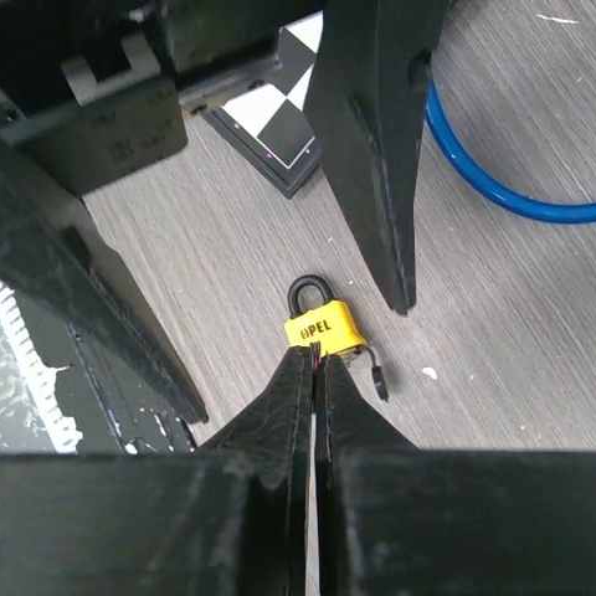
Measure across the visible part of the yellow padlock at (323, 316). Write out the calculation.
Real size ~ 4.6 cm
Edge pixels: (287, 335), (346, 305)
Size in pixels = sqrt((346 - 287)**2 + (335 - 305)**2) = 66 px
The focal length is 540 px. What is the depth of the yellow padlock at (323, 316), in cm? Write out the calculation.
Distance = focal length * real size / size in pixels = 540 * 4.6 / 66 = 37.6 cm
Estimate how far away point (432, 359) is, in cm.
36.5
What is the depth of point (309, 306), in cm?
39.3
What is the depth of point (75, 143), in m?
0.133
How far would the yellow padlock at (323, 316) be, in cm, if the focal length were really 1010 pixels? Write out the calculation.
Distance = focal length * real size / size in pixels = 1010 * 4.6 / 66 = 70.4 cm
